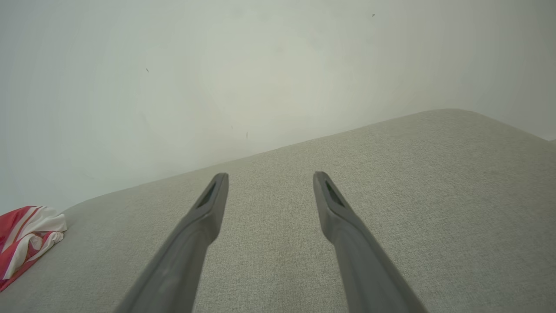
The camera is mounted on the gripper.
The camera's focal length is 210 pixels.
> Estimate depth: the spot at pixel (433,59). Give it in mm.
518 mm.
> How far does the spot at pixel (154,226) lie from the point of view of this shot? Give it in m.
0.337 m.
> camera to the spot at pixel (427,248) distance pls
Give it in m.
0.198 m.
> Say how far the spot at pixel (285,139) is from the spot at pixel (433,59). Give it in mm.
429 mm.
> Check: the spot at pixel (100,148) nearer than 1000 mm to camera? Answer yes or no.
Yes.
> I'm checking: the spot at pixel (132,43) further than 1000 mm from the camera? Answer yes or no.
No.
